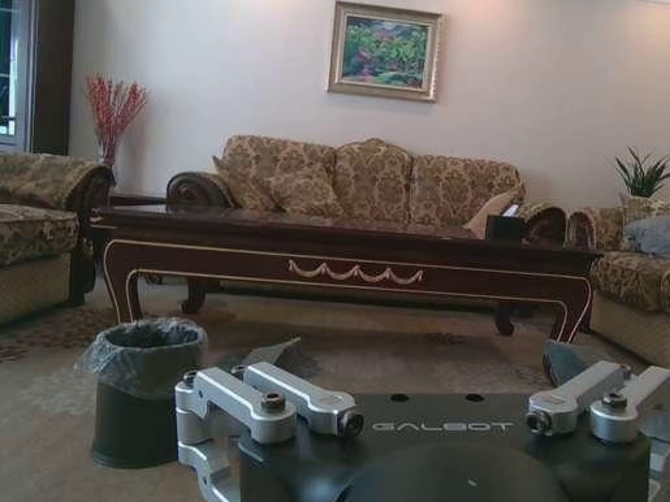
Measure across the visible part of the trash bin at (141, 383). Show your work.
Actual span ≈ 34.0 cm
Edge pixels: (141, 320), (141, 467)
Span in the image = 467 - 320 = 147 px
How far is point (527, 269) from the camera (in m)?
1.77
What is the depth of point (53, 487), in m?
0.99
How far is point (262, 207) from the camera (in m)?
3.00
